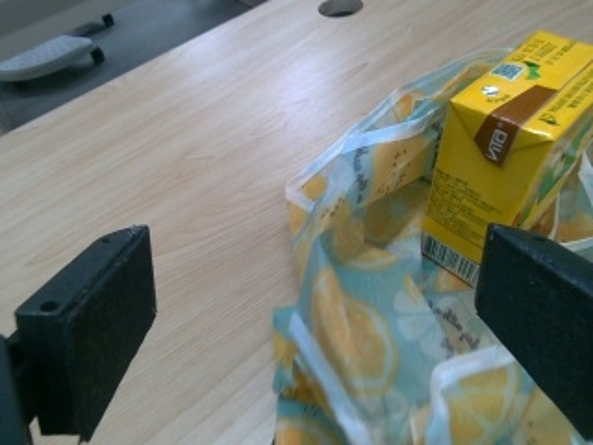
### Checking: how far is point x=176, y=216 from my camera right now?
~28.6 cm

### Does the yellow drink carton at x=517, y=139 appear closer to the camera than point x=82, y=32 in this picture?
yes

### What's the z-distance of point x=245, y=177 from the camera?
~30.2 cm

